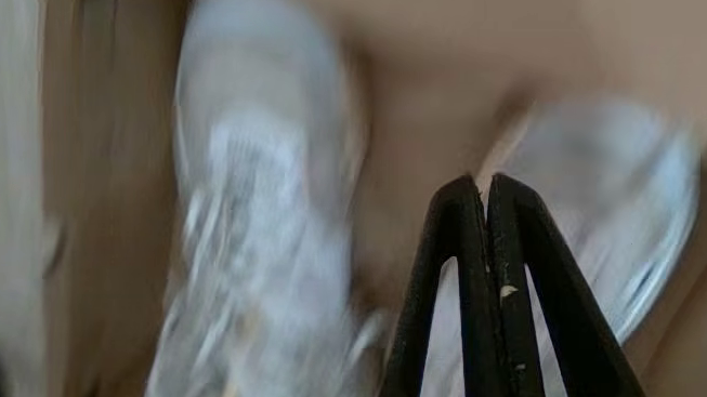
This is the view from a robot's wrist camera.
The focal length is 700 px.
In the actual world, the shoes @ (250, 262) are how far from the spot at (646, 85)? -> ~22.1 centimetres
In the actual world, the spot at (656, 201) is how far from the spot at (705, 122)? -> ~11.2 centimetres
In the actual world, the spot at (655, 16) is how far from the spot at (7, 108)? -> ~43.5 centimetres
In the actual world, the spot at (402, 174) is how far from the spot at (253, 123)? -> ~10.2 centimetres
Estimate the distance from the camera to the shoes @ (250, 262). -> ~37.2 centimetres
